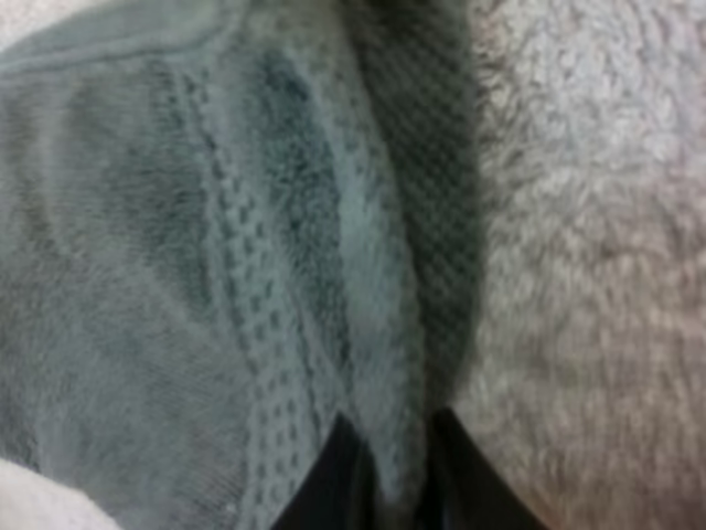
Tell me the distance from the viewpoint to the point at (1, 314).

About 0.181 m.

